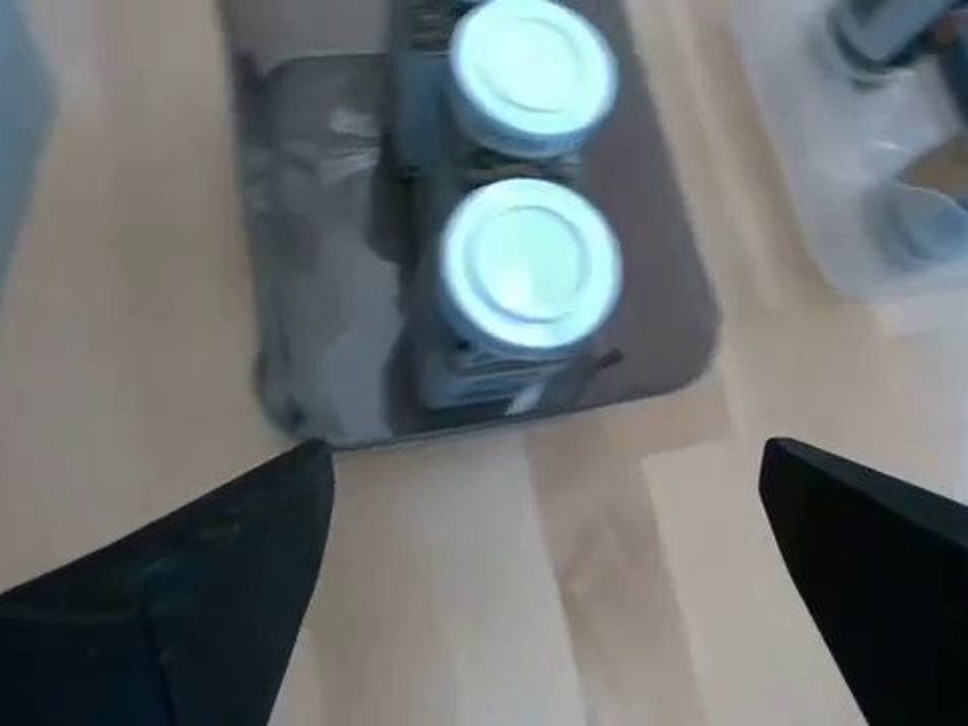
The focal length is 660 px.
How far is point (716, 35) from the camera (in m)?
0.354
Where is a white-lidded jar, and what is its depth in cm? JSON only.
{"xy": [533, 61], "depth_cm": 18.0}
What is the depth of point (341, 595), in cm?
24.3
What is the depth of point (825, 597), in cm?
9.0
